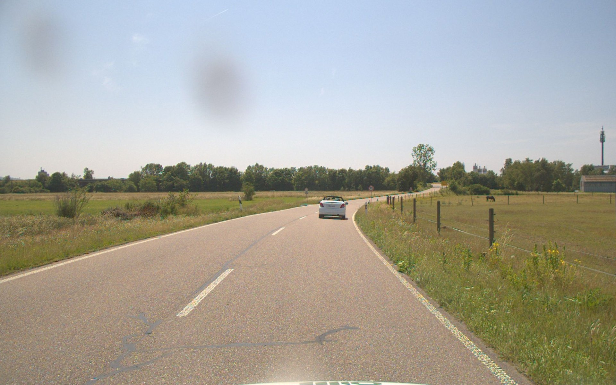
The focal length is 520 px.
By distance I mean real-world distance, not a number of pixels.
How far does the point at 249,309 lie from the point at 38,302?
279cm

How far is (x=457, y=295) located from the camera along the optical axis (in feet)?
22.6

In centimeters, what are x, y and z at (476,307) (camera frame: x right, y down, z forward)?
(198, 136, 627)

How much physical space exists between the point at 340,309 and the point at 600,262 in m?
12.1

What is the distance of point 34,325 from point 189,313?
169 cm

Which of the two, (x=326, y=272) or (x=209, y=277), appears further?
(x=326, y=272)

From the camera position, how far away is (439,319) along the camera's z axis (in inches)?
255

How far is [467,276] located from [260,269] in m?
3.87

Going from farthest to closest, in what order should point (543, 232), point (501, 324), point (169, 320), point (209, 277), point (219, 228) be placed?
point (543, 232) → point (219, 228) → point (209, 277) → point (169, 320) → point (501, 324)

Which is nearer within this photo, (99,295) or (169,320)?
(169,320)

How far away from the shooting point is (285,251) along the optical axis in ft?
43.6

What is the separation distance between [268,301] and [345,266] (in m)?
3.82

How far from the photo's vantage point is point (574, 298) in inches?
273

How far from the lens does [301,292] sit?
790 cm

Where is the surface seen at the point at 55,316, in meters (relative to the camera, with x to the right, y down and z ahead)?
(-3.03, 1.43, 6.08)

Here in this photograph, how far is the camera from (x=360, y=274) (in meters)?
9.69

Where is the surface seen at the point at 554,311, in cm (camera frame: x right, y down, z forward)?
(278, 134, 597)

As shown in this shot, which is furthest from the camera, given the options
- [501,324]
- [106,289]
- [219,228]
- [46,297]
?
[219,228]

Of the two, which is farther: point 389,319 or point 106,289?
point 106,289

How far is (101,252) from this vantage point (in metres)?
11.9

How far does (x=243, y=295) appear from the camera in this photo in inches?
299

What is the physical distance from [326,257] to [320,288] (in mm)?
3849

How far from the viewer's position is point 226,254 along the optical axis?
12431mm
